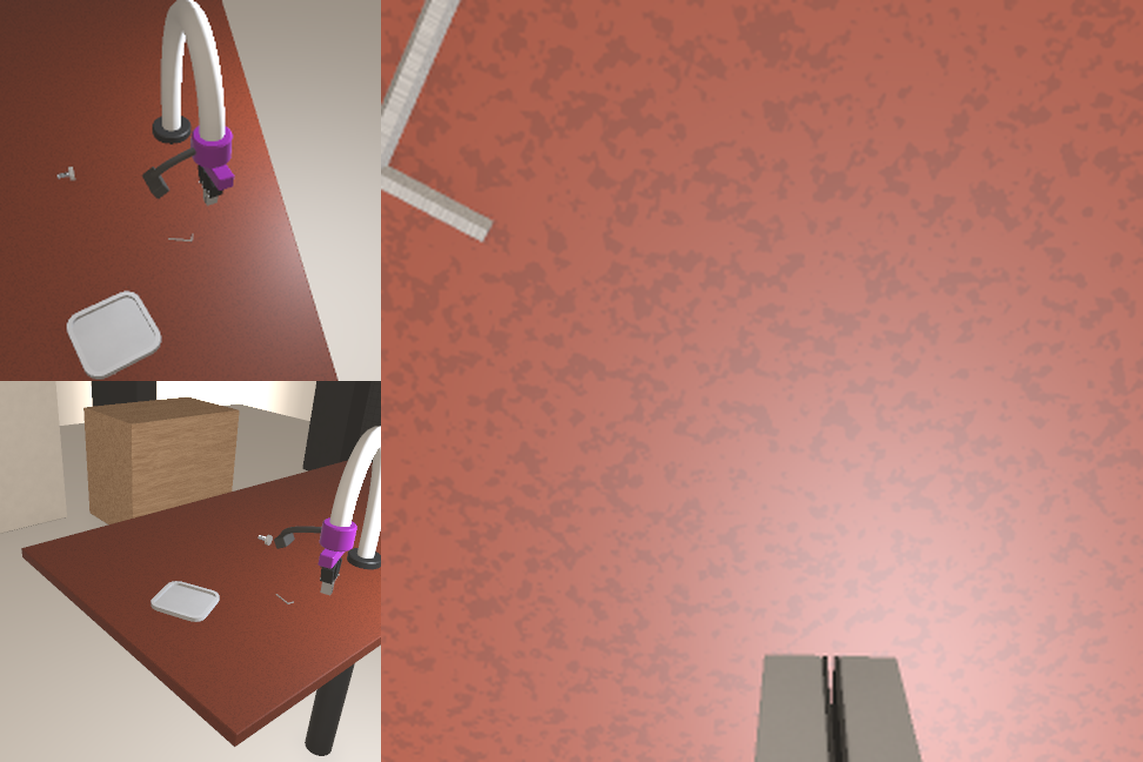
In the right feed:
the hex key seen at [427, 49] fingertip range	10cm
